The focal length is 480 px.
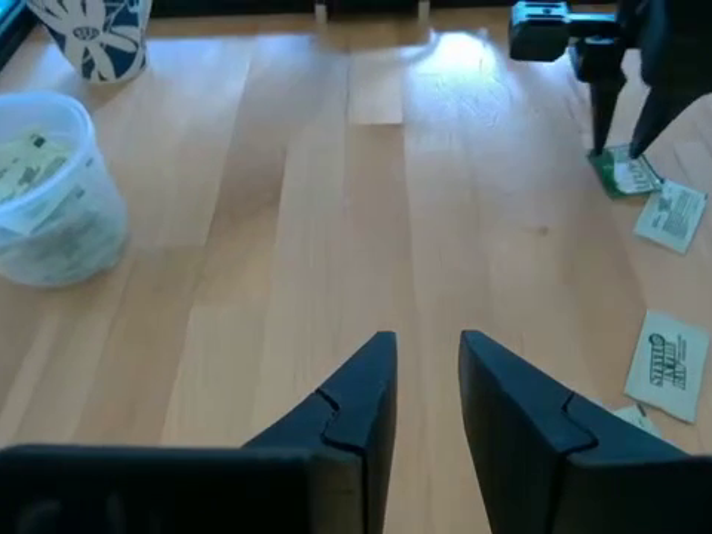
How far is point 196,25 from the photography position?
0.502m

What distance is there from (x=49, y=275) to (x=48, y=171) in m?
0.064

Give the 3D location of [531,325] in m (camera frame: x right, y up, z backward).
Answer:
(0.105, -0.035, -0.283)

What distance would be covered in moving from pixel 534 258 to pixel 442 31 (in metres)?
0.286

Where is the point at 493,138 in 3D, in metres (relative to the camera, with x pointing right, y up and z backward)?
(0.110, 0.103, -0.383)

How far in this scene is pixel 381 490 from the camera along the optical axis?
0.079 metres

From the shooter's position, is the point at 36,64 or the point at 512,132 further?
the point at 36,64

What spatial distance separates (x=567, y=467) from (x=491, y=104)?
40.1 cm

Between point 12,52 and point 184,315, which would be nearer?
point 184,315

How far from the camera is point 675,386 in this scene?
25.6 centimetres

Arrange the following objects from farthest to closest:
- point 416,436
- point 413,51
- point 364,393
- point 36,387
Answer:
point 413,51 > point 36,387 > point 416,436 > point 364,393

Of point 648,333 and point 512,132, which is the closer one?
point 648,333

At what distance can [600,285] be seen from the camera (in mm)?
298

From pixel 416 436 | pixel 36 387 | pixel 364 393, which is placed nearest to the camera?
pixel 364 393

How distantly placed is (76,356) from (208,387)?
0.085m

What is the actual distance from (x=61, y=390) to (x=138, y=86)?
0.292m

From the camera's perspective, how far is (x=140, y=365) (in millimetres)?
279

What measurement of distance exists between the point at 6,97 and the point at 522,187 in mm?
342

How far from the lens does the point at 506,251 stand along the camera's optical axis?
0.316m

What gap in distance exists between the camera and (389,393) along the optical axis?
0.271 ft

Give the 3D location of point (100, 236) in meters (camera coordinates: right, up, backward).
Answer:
(-0.162, 0.019, -0.308)

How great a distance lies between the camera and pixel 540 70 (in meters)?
0.434

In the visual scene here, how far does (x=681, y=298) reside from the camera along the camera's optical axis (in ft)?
0.949
